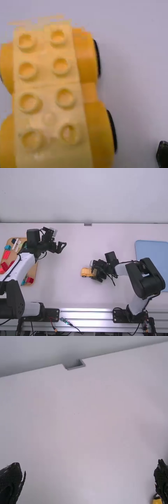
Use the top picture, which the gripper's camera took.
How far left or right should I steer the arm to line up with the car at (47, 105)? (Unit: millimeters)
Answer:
left 15
